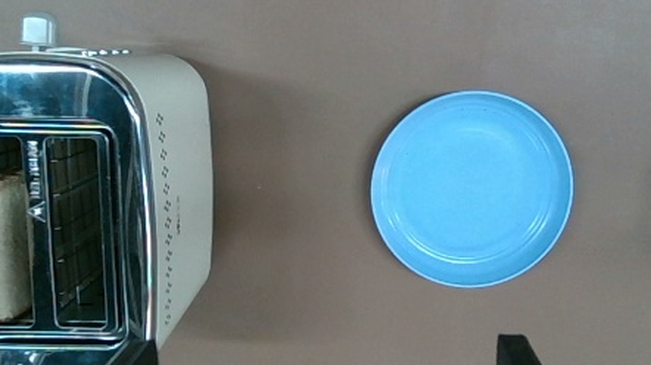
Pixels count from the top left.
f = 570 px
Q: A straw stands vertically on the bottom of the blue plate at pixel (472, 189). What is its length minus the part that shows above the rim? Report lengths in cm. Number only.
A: 1.4
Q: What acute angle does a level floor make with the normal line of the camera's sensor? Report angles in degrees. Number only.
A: 76
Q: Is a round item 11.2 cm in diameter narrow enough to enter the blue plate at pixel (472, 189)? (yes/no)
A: yes
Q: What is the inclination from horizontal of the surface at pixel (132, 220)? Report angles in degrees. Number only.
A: 7
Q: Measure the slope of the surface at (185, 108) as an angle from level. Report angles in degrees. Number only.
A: 90
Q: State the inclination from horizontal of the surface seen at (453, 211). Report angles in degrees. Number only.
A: 1
